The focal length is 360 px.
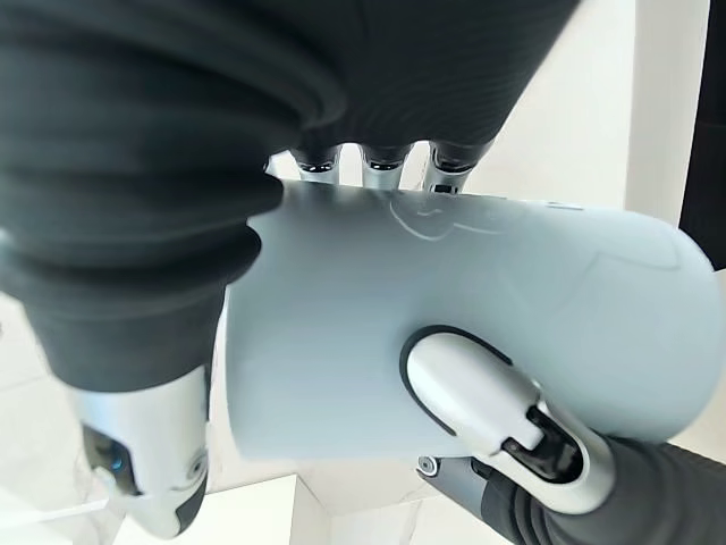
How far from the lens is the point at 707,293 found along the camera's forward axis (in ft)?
0.339

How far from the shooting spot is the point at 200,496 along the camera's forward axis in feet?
0.308

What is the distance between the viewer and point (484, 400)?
0.287ft

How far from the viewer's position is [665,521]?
84mm

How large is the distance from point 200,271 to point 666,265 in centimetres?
12.8

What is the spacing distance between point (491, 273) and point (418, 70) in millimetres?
57

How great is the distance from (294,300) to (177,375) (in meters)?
0.036

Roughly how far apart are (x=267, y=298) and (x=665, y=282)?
11.4 cm

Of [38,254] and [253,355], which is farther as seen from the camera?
[253,355]

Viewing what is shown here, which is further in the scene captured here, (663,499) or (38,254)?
(663,499)

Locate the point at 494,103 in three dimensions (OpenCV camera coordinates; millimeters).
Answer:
(32, -40, 76)

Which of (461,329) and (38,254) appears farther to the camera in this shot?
(461,329)

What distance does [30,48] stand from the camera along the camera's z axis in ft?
0.127

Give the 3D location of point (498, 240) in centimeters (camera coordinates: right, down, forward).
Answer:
(4.4, -1.5, 10.2)

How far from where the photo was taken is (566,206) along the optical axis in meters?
0.110

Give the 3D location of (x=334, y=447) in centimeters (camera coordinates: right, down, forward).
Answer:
(-0.3, 4.5, 10.4)

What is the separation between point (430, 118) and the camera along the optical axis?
8.1 cm

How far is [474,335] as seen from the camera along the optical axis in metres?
0.100

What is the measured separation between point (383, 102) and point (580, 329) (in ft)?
0.263

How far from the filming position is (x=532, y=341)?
101 mm

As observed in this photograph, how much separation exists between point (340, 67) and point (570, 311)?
86 mm
